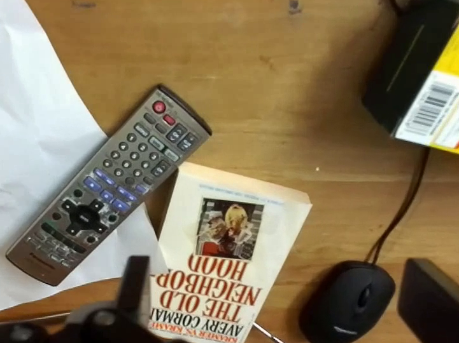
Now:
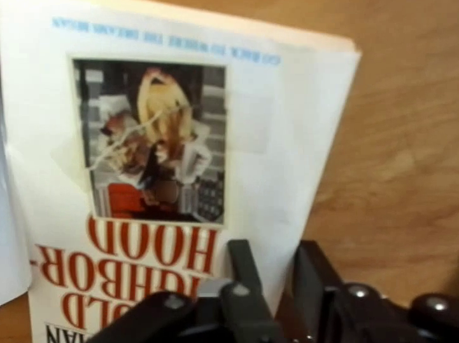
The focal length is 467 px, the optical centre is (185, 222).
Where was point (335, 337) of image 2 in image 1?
on the gripper
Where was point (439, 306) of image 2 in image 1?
on the gripper
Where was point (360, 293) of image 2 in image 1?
on the gripper
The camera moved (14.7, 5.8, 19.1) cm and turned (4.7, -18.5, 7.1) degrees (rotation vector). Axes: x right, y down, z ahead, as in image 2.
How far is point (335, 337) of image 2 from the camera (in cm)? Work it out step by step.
In image 1: it moves with the camera, so can't triangulate
Estimated depth ≈ 13.0 cm
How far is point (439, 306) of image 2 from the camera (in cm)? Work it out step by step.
In image 1: it moves with the camera, so can't triangulate
Estimated depth ≈ 11.8 cm
